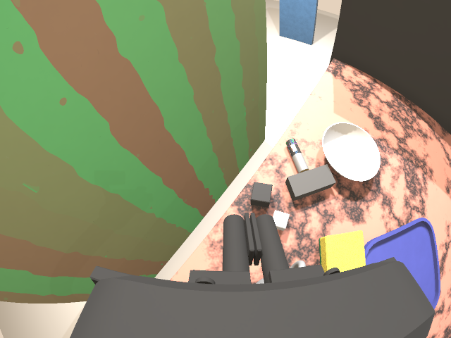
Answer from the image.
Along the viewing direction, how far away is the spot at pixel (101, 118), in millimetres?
roughly 316 millimetres
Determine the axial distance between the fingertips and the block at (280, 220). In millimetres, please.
roughly 151 millimetres
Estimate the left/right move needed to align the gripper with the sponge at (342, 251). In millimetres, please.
169 millimetres right
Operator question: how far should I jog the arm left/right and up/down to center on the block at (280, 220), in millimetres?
75 millimetres right; 123 millimetres down
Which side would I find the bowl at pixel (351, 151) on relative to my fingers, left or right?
right
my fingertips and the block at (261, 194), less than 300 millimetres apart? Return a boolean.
true
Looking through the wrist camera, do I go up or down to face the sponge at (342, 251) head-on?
down
